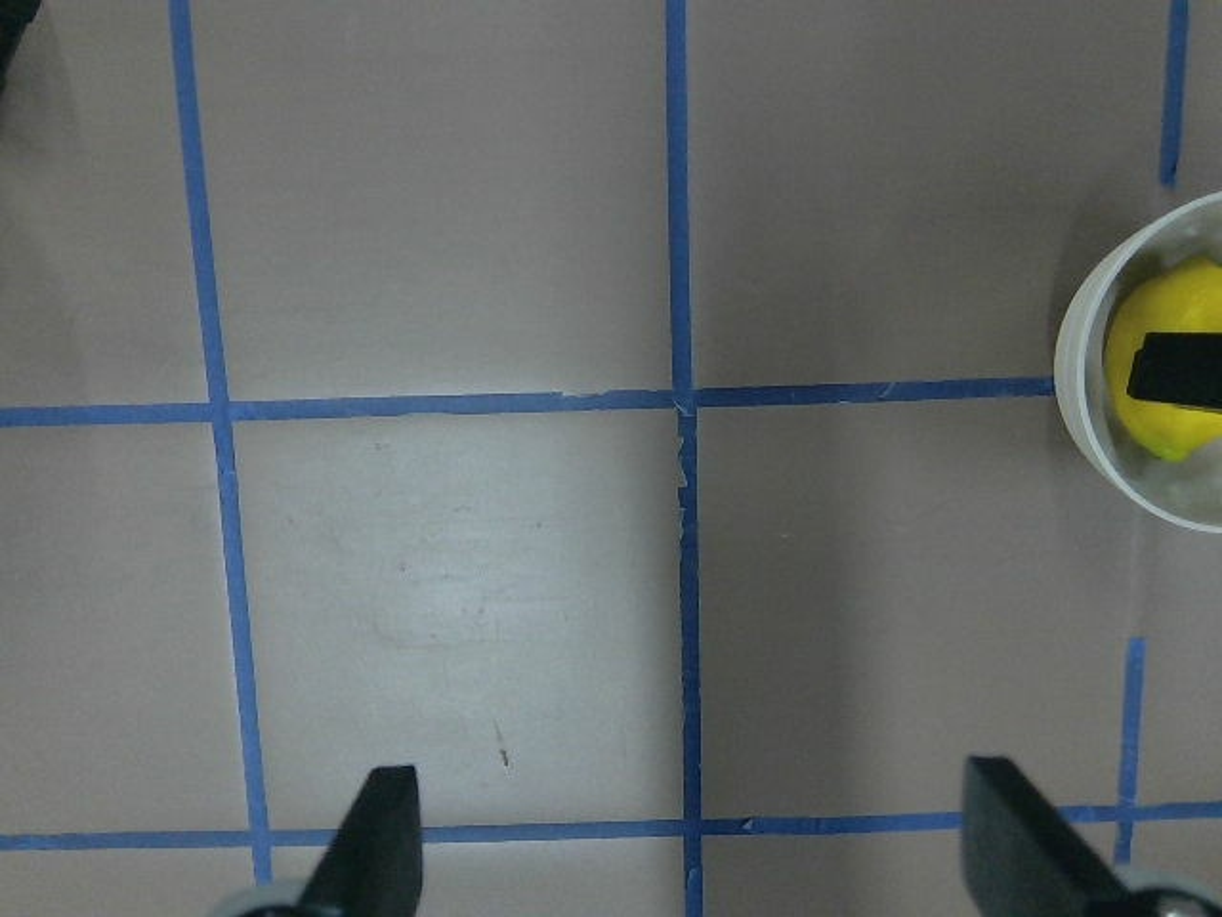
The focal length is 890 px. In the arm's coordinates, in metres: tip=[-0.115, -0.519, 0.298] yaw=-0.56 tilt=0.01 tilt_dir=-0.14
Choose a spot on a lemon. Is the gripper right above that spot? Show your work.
Lemon: at (1180, 300)
Spot straight below the gripper: (640, 508)
Offset right in the picture ~ 0.244 m
Offset up in the picture ~ 0.099 m
Picture right, in the arm's axes = (cos(yaw), sin(yaw)) = (cos(-0.56), sin(-0.56)) = (0.847, -0.531)
Picture up, in the arm's axes = (-sin(yaw), cos(yaw)) = (0.531, 0.847)
Move = offset right * picture right + offset up * picture up = 0.244 * (0.847, -0.531) + 0.099 * (0.531, 0.847) = (0.259, -0.046) m
Goal = tip + move = (-0.115, -0.519) + (0.259, -0.046) = (0.144, -0.565) m
Length of the move = sqrt(0.259**2 + (-0.046)**2) = 0.263 m
Lined up (within 0.02 m)? 0.263 >= 0.02, so no
